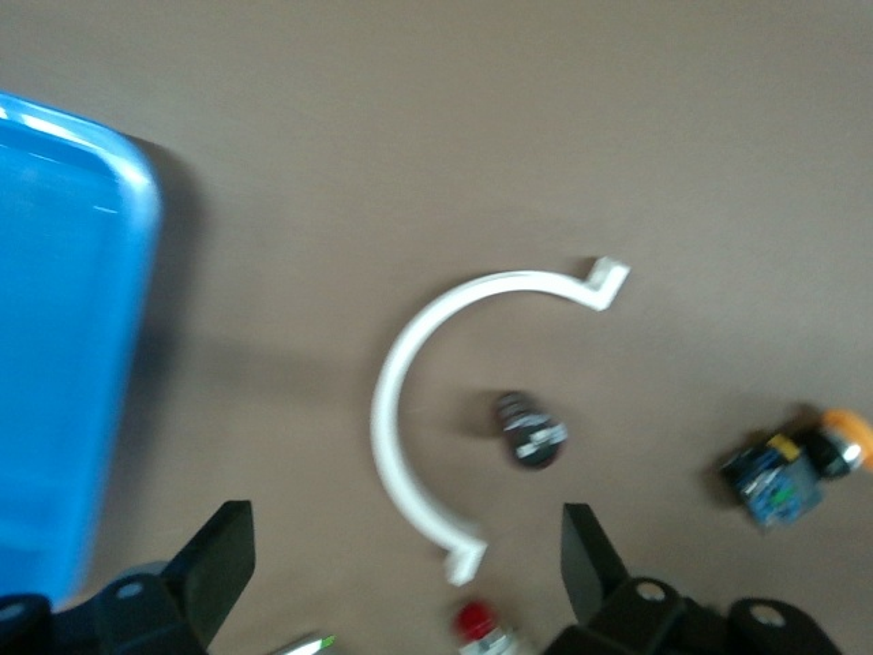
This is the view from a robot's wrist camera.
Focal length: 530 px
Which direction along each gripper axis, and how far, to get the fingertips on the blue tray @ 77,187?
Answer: 17.7 cm left; 12.7 cm up; 11.6 cm forward
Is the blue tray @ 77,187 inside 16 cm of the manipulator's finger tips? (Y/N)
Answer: N
